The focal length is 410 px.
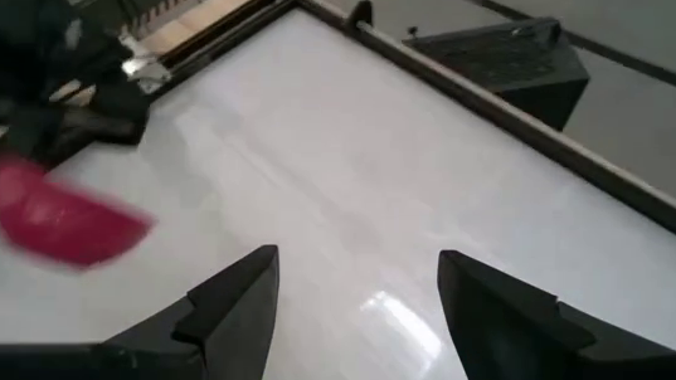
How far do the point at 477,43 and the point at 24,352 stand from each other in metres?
1.069

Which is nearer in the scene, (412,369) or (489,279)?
(489,279)

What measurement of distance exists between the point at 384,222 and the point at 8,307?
0.543 m

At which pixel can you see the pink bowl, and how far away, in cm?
(62, 223), 23.0 cm

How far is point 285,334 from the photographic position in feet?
1.597

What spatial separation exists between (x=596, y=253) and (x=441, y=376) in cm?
24.2

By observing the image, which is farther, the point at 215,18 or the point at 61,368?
the point at 215,18

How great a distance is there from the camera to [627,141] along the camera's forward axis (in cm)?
162.6

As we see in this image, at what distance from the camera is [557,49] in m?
0.963

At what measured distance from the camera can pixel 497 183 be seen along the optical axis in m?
0.569

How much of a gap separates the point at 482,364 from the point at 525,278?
0.456 metres

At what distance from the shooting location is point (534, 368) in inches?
2.65

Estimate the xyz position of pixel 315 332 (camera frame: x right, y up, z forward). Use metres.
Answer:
(-0.028, -0.171, 0.484)

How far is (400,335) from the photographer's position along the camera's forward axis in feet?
1.543

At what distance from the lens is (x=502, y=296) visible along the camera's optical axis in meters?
0.077

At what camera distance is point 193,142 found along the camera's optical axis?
68.5cm

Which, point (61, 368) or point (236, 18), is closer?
point (61, 368)

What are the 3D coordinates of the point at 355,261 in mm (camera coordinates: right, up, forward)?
(22, -92, 530)
